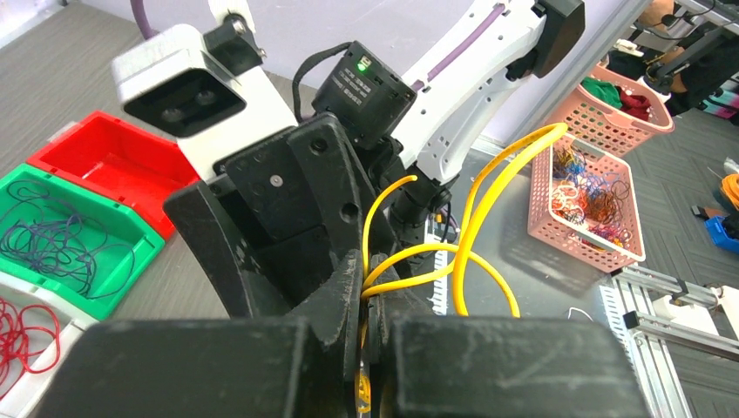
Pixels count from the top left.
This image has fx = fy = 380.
From the camera, how far is the spot at pixel (229, 34)? Round it. Answer in a sentence.
=> The z-distance from the camera to the spot at pixel (229, 34) is 16cm.
Give me the depth of the spot at pixel (694, 24). Round it. Answer in a sentence.
=> The distance between the lens and the spot at pixel (694, 24) is 79cm.
Is the spot at pixel (583, 71) set back farther from the camera than the spot at pixel (579, 156)?
=> No.
Can you tell if the spot at pixel (711, 254) is more than 100cm away from the camera?
=> Yes.
